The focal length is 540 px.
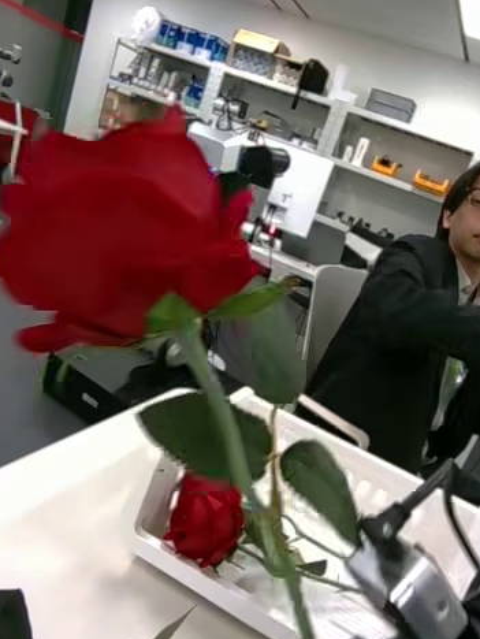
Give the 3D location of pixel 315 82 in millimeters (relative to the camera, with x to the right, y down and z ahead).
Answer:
(714, -2237, 5092)

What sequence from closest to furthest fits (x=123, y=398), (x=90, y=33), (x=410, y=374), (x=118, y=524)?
(x=118, y=524)
(x=410, y=374)
(x=123, y=398)
(x=90, y=33)

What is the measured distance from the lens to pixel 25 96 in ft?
19.964

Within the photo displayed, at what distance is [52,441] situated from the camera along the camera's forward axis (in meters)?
1.997

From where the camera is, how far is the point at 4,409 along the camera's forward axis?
2.104 meters

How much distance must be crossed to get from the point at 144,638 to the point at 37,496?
8.18 inches

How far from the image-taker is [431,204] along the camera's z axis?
484.3cm

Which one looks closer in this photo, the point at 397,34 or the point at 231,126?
the point at 231,126

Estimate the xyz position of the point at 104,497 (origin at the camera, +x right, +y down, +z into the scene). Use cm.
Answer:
(-15.8, 20.9, 63.0)

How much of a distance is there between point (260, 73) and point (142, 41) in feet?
4.690

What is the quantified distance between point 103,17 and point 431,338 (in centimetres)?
642.0

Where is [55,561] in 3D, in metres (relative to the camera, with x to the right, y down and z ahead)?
(-0.179, 0.235, 0.519)

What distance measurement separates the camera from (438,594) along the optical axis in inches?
8.34

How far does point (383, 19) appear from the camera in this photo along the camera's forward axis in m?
4.691

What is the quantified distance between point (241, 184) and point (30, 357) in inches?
51.69

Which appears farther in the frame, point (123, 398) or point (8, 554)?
point (123, 398)

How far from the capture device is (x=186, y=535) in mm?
512

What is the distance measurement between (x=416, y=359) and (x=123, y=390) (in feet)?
4.459

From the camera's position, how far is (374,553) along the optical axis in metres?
0.223

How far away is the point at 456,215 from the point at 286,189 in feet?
5.727

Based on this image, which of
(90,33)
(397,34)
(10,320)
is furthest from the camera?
(90,33)

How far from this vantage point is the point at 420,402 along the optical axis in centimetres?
104.1

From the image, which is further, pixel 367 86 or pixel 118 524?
pixel 367 86
